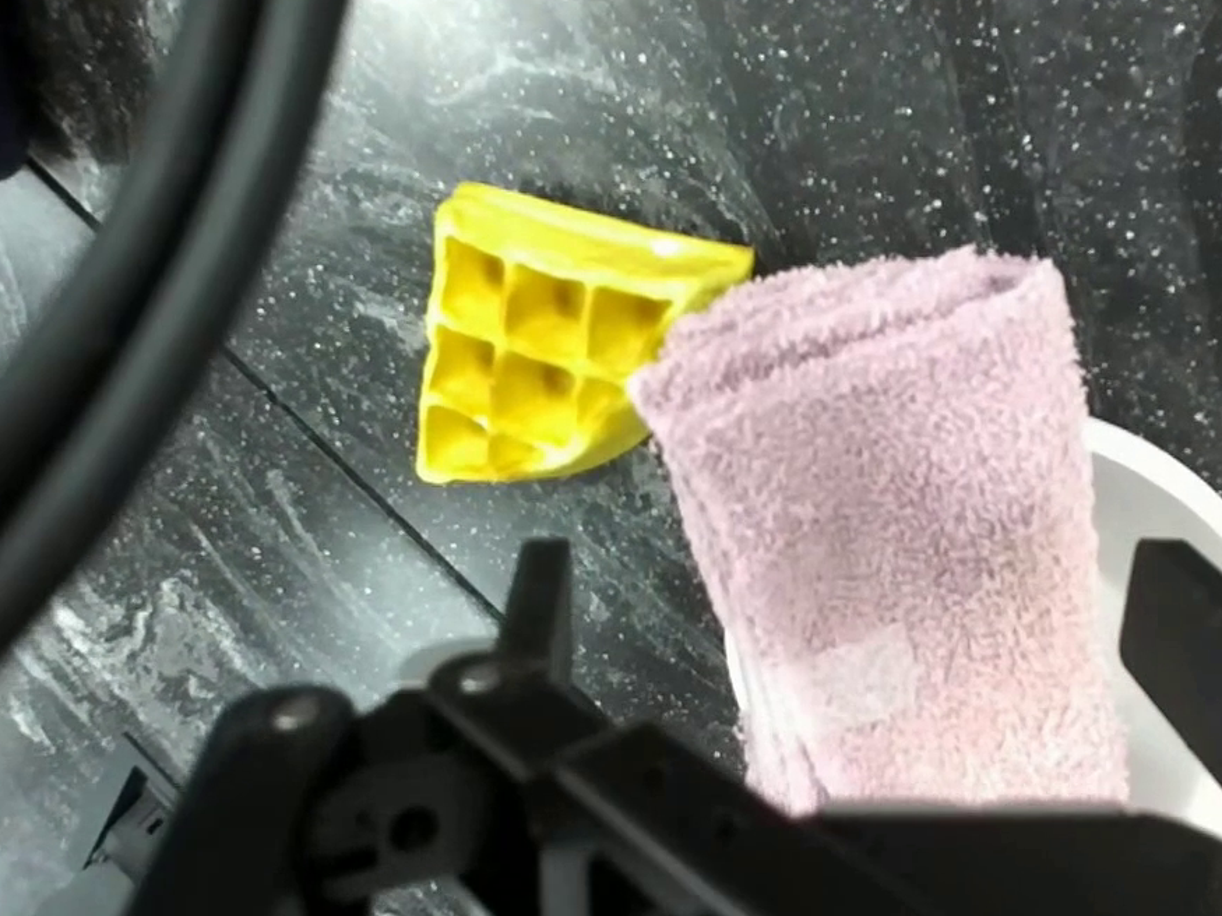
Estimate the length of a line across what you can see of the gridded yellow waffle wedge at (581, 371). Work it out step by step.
True size ≈ 6.5 cm
Opposite edges: (572, 474), (596, 214)
Apparent size = √((596 − 572)² + (474 − 214)²) = 261 px
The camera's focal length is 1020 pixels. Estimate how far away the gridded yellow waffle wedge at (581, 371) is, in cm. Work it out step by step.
Distance from the camera = focal length × true size ÷ apparent size = 1020 × 6.5 ÷ 261 = 25.4 cm
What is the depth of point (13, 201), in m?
0.377
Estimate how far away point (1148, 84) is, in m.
0.207
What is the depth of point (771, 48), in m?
0.237
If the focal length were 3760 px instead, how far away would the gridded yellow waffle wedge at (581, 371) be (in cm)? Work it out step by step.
Distance from the camera = focal length × true size ÷ apparent size = 3760 × 6.5 ÷ 261 = 93.6 cm
